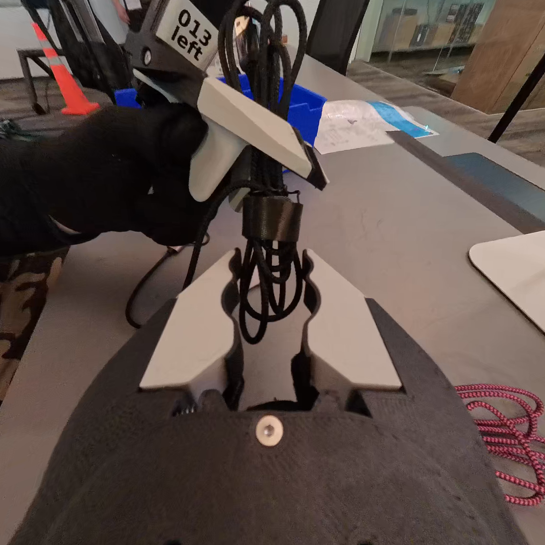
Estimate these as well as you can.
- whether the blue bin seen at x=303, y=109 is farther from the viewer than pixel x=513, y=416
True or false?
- true
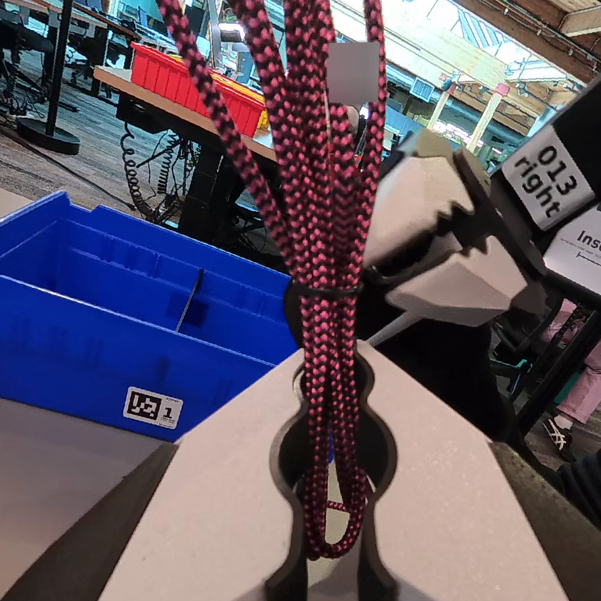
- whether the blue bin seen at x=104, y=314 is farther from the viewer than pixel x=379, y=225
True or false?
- true
